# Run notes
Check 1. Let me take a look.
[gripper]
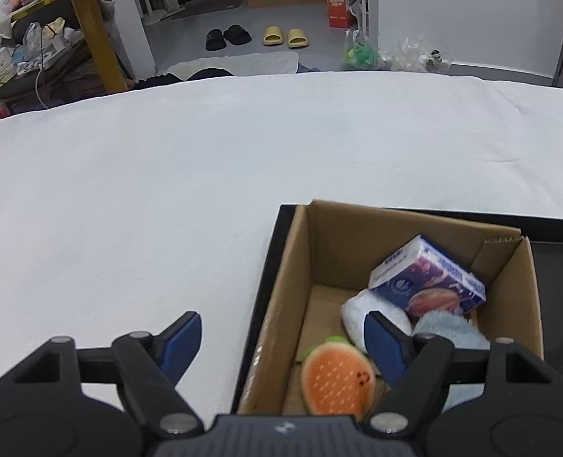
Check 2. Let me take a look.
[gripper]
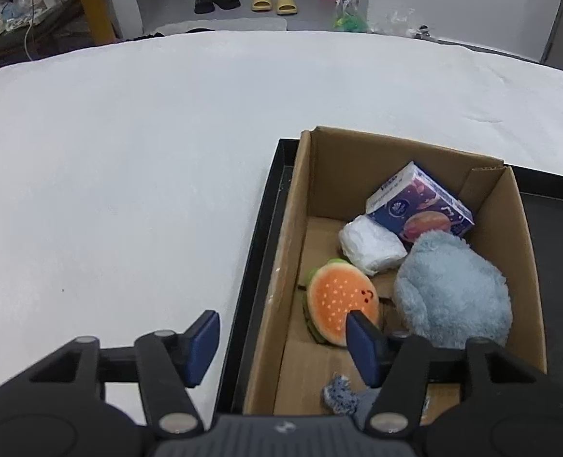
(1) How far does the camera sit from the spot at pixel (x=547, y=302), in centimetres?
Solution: about 25.8 centimetres
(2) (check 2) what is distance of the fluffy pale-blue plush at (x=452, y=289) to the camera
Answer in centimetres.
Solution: about 19.0 centimetres
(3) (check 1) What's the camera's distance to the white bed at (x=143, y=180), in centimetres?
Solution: about 44.3 centimetres
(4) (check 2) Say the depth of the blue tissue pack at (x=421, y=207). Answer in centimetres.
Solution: about 24.5 centimetres
